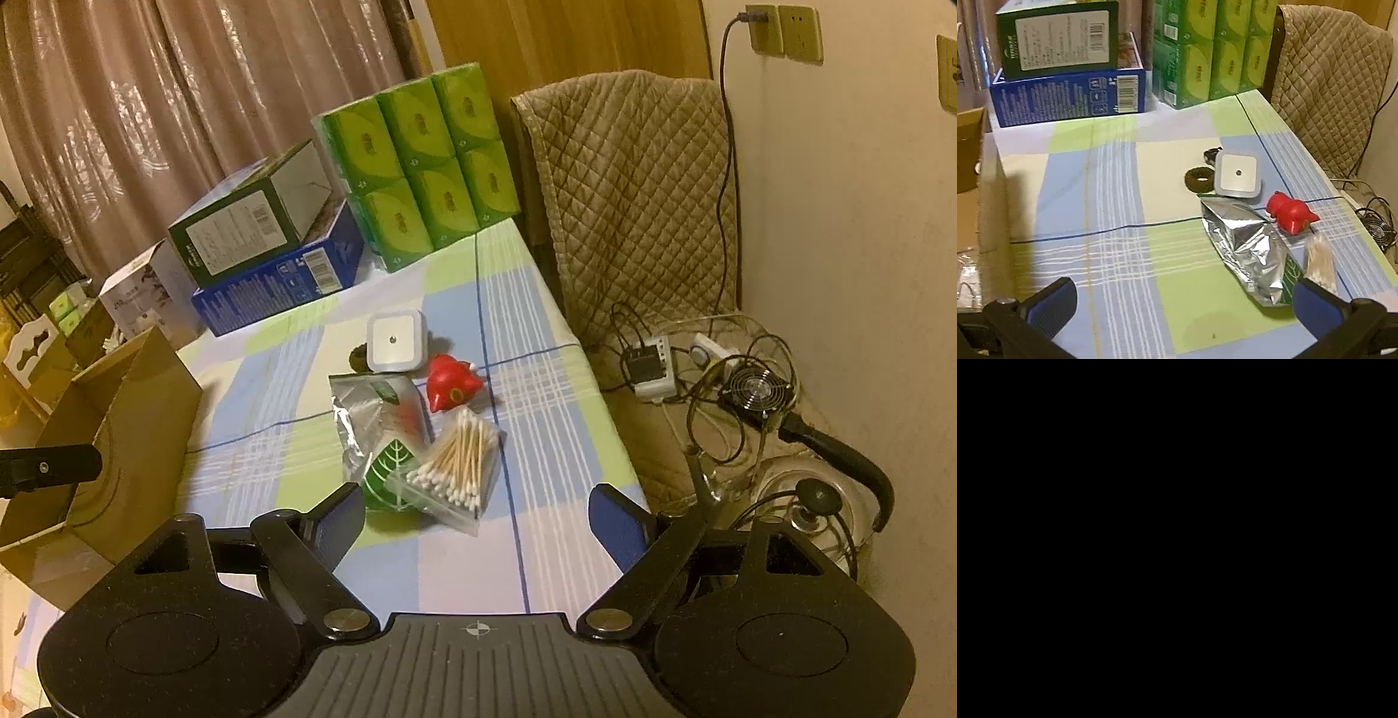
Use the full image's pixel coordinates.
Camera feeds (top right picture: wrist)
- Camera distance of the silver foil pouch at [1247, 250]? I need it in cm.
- around 38.0 centimeters
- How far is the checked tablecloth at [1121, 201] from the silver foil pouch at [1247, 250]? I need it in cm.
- around 18.5 centimeters
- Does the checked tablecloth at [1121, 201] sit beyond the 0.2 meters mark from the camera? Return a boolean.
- true
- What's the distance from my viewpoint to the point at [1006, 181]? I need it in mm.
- around 462 millimeters
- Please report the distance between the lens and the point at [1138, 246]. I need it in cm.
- around 41.1 centimeters
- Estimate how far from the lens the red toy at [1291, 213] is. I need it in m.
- around 0.418 meters
